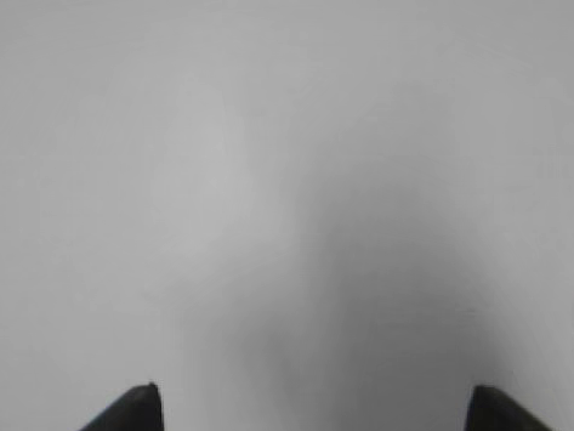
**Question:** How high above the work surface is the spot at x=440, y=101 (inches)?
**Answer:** ~0.0 inches.

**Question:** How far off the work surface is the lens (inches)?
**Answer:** ~9.7 inches.

